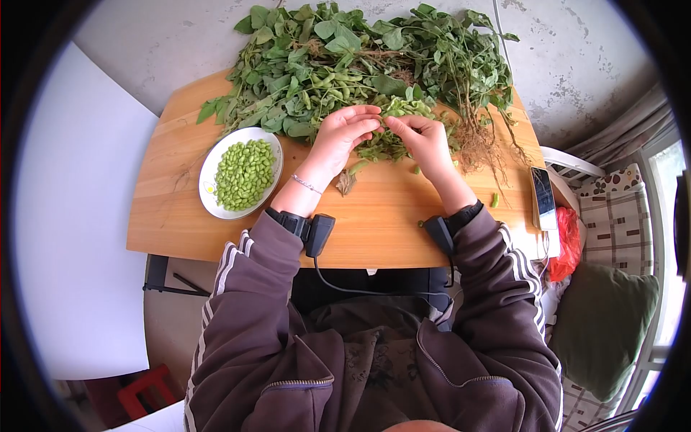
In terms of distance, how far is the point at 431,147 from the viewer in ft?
1.002

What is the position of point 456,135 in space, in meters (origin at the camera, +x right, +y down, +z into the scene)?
(0.217, -0.193, 0.409)

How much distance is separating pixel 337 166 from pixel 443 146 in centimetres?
16.8

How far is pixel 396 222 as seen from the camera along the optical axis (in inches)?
15.08

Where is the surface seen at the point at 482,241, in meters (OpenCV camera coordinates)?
(0.199, 0.024, 0.303)

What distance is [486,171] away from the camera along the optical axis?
403 mm

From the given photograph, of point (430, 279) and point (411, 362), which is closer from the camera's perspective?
point (411, 362)

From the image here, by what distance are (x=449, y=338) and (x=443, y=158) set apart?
0.890 ft

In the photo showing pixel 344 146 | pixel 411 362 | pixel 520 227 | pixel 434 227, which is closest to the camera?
pixel 411 362

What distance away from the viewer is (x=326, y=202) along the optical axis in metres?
0.398

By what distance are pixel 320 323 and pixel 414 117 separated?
43.4 centimetres

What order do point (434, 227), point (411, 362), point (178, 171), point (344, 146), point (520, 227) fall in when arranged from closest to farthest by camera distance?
point (411, 362) < point (344, 146) < point (434, 227) < point (520, 227) < point (178, 171)

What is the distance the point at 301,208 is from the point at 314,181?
46 millimetres

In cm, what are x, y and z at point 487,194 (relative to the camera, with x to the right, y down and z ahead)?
(27.1, -6.5, 39.3)

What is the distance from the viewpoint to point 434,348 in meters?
0.251

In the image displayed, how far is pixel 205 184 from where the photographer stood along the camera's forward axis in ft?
1.277

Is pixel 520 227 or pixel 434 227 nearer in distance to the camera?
pixel 434 227

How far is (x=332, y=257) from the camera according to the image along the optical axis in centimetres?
37.2

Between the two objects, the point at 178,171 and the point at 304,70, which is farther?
the point at 178,171

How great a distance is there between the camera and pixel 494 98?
0.383 meters

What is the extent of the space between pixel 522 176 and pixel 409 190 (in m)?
0.296

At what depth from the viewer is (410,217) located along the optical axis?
0.388 metres

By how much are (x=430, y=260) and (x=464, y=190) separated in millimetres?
133
